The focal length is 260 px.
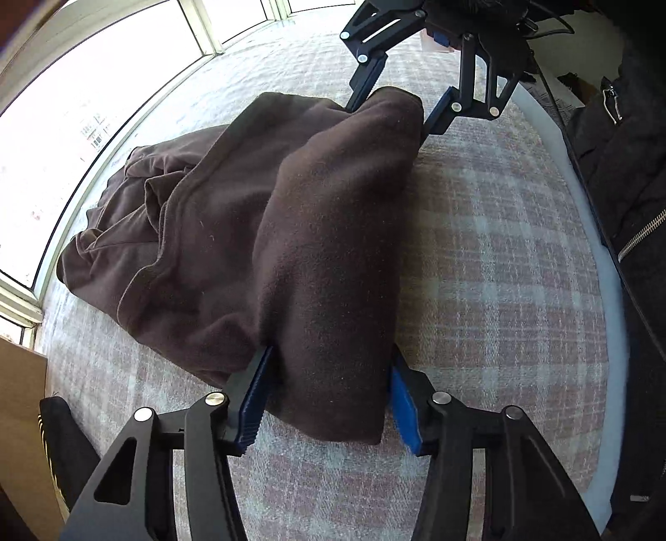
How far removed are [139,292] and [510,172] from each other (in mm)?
289

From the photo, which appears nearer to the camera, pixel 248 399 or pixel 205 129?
pixel 248 399

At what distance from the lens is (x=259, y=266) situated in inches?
4.62

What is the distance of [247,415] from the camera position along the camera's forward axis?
2.83 inches

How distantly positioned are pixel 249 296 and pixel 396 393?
0.086m

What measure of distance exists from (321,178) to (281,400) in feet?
0.338

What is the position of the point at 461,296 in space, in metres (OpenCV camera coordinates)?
(0.074, 0.008, 0.130)

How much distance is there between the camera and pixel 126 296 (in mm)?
127

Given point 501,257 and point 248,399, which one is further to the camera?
point 501,257

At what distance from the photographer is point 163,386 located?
0.454 feet

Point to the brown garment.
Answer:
[258, 233]

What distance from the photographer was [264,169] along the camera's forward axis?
0.157 m

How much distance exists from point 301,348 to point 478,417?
0.237 feet

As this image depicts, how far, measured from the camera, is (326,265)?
0.329 feet

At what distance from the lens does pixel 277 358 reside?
0.354 ft

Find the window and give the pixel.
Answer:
(96, 108)

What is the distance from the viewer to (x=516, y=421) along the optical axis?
56 millimetres

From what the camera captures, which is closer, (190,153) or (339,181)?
(339,181)

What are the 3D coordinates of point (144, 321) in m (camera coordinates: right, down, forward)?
(-0.119, 0.026, 0.131)
